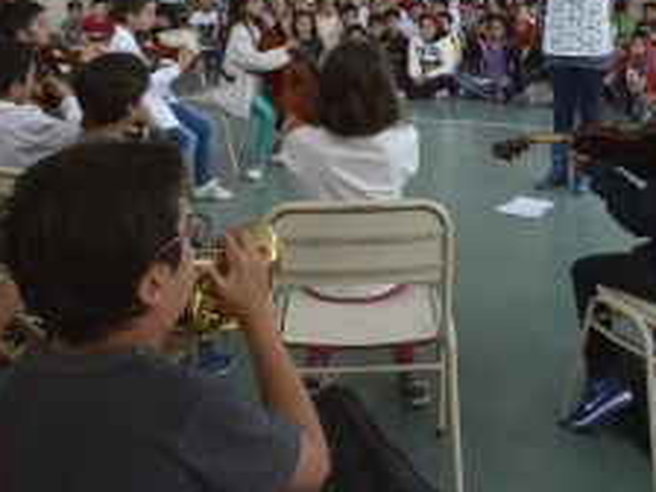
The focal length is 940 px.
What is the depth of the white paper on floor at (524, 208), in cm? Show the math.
Edges: (499, 204), (548, 211)
Physical span ~ 25.8 cm
Span in pixels = sqrt((548 - 499)**2 + (211 - 204)**2) = 49 px
Distance = focal length * physical span / span in pixels = 940 * 25.8 / 49 = 494.9 cm
